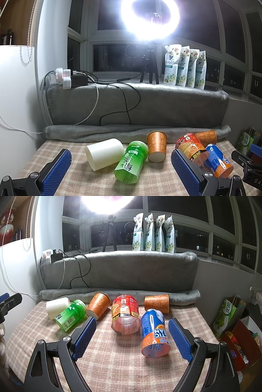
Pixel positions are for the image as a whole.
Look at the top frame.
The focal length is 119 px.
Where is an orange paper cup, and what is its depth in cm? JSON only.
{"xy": [156, 146], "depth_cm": 31.7}
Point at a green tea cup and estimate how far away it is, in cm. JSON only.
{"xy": [131, 161], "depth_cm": 25.8}
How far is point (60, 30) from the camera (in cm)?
46.5
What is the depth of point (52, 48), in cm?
44.5
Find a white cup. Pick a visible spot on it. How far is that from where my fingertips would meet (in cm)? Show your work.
Where the fingertips would meet: pixel (121, 146), depth ≈ 13.1 cm
White cup: pixel (104, 154), depth ≈ 28.2 cm
Ahead = object depth − fingertip depth = 28.2 − 13.1 = 15.1 cm
Right of the fingertips ≈ -4.2 cm
Down from the fingertips ≈ 6.1 cm
Straight-line distance = √(ahead² + right² + down²) = √(15.1² + (-4.2)² + 6.1²) = 16.8 cm
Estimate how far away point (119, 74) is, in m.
1.088
